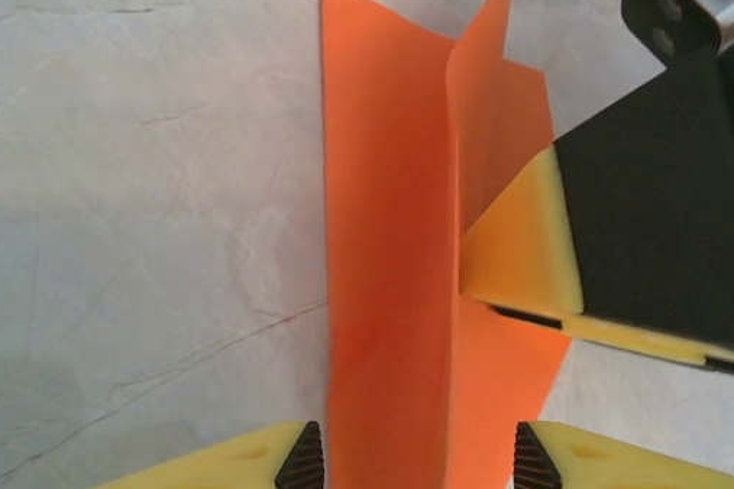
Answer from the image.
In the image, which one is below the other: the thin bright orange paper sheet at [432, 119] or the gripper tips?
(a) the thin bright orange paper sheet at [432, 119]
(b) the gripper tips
(b)
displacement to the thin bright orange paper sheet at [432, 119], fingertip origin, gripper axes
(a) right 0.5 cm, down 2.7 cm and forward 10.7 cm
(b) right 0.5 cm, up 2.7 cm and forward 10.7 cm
(b)
